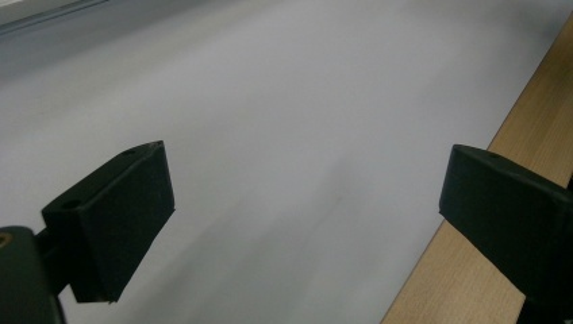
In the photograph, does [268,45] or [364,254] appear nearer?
[364,254]

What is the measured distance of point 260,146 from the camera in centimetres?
15.5

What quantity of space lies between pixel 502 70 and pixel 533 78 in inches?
1.63

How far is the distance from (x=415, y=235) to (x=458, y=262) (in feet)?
0.089

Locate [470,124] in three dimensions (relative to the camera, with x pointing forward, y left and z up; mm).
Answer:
(188, -121, 24)

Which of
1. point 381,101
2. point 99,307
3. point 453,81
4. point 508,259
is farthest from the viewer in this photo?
point 453,81

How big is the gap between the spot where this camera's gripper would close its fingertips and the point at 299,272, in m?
0.042

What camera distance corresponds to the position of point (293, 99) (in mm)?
177

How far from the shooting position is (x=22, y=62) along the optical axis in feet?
0.535

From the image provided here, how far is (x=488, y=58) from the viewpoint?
230 millimetres

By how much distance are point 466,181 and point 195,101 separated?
0.137 metres

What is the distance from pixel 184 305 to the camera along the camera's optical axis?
110 mm

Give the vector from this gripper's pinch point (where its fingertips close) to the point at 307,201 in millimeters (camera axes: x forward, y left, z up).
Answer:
(29, 0, -13)

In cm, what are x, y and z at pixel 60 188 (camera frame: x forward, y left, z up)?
(12.8, 9.9, -1.2)

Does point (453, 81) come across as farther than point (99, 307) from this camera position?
Yes

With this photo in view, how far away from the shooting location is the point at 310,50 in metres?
0.203

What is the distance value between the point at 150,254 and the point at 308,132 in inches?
3.87

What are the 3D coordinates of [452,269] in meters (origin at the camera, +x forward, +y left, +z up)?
(0.142, -0.081, -0.053)

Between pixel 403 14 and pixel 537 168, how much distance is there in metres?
0.155

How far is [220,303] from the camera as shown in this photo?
11.3 centimetres

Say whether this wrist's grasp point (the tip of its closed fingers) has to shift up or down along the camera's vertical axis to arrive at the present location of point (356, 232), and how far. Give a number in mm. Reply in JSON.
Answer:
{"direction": "down", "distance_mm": 27}

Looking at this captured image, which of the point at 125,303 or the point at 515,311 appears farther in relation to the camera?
the point at 515,311

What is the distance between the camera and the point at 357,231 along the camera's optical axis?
13.7 cm

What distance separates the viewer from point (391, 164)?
16.2 centimetres

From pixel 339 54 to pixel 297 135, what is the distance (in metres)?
0.081

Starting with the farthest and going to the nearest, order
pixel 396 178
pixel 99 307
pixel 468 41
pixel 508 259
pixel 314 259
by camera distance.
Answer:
pixel 468 41 → pixel 396 178 → pixel 314 259 → pixel 99 307 → pixel 508 259

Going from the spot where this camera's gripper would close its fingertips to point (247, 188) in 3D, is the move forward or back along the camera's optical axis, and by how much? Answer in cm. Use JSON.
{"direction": "forward", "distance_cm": 2.8}
